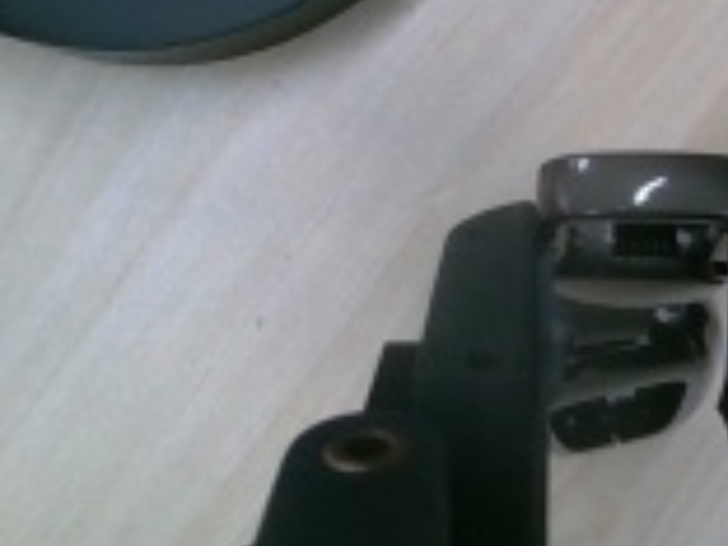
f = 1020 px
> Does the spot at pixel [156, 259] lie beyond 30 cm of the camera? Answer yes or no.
No
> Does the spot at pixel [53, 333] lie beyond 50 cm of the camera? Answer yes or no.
No
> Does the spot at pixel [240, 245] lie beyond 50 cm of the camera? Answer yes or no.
No
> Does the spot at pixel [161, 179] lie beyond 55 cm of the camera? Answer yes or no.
No
